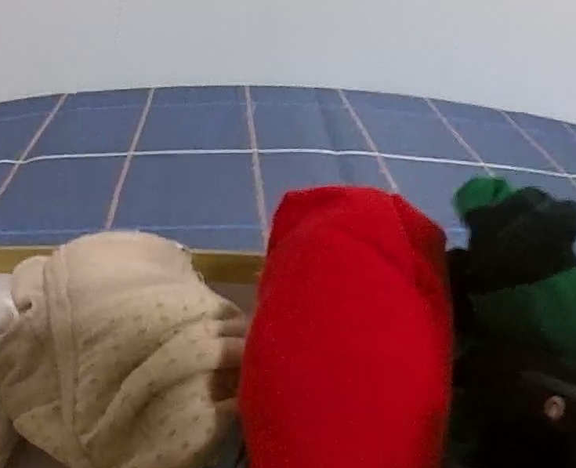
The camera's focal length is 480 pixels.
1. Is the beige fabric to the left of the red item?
Yes, the beige fabric is to the left of the red item.
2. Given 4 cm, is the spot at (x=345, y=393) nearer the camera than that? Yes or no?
No.
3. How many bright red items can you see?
I can see one bright red item.
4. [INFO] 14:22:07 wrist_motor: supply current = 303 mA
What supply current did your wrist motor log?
My wrist motor logged a supply current of 303 mA.
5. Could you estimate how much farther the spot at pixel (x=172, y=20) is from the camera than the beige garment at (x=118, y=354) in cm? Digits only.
28
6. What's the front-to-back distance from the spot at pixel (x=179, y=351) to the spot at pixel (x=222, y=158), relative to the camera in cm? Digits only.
20
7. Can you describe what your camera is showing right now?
I see several bundled fabric items in a row in the foreground, including a beige one with small spots, a red one, and dark green and black material on the right. Behind them is a blue surface crossed by pale lines, with a plain light-coloured area above it.
